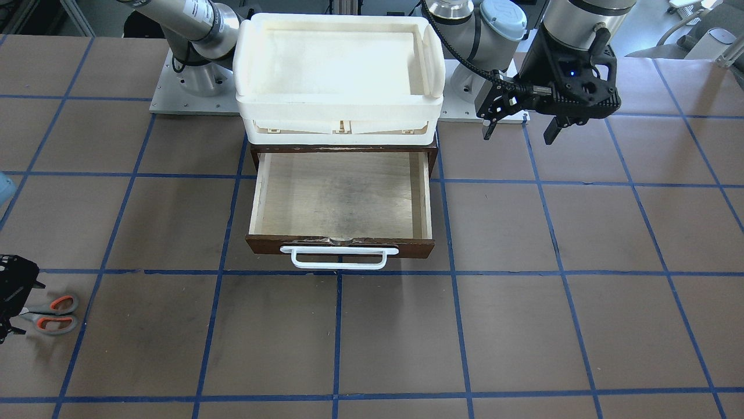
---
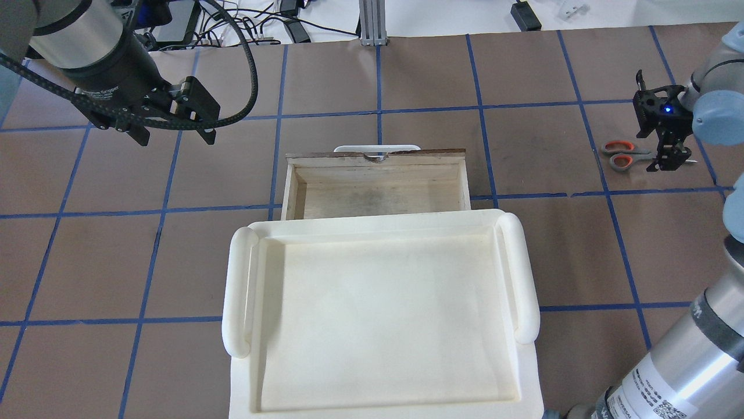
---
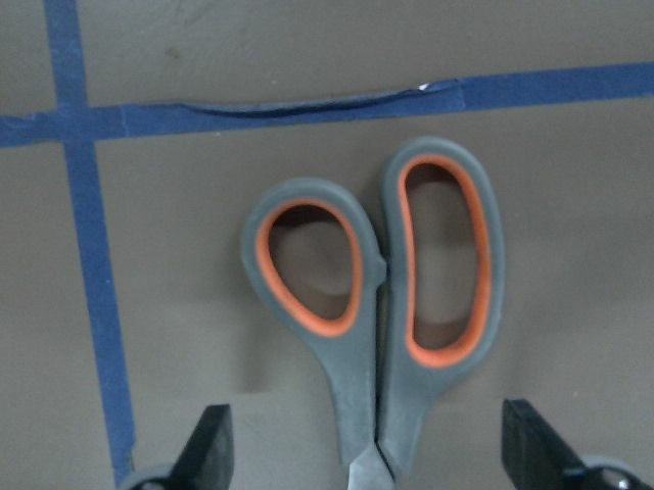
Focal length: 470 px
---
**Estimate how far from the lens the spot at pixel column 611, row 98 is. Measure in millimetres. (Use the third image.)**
roughly 142 mm

